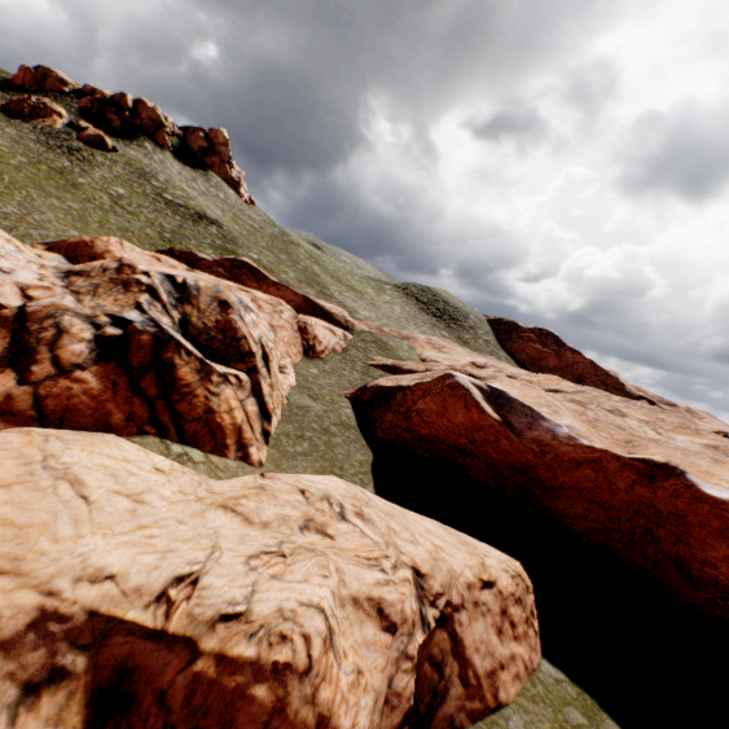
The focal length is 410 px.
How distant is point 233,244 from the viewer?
4641cm

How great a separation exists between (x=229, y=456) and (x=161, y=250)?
26.6m

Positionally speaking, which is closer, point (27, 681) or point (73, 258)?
point (27, 681)

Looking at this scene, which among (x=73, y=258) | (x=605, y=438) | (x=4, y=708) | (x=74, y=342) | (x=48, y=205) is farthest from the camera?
(x=48, y=205)

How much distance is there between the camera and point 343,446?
22.4 metres

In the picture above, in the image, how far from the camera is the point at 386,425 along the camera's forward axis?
984 inches

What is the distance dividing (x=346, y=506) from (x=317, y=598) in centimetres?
463

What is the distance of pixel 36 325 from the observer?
43.4 feet

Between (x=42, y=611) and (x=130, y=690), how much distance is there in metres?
2.24

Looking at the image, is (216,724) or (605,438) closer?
(216,724)

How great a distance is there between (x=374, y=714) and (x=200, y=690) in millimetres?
3870

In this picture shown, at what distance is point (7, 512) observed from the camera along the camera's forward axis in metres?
8.98

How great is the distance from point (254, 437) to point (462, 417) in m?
11.1

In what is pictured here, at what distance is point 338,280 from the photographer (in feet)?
183

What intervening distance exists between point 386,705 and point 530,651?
7.99 meters

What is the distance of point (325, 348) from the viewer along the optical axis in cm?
3254

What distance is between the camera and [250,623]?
8072 millimetres

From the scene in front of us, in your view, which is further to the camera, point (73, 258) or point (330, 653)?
point (73, 258)

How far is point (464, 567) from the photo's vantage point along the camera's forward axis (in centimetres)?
1394

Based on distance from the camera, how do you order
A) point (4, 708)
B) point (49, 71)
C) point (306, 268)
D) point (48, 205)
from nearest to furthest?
point (4, 708) < point (48, 205) < point (306, 268) < point (49, 71)

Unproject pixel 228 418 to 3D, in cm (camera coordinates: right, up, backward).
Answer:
(-565, -230, -1709)

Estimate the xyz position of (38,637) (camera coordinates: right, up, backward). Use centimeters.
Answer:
(-589, -494, -721)

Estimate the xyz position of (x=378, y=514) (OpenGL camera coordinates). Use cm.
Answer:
(50, -526, -1421)
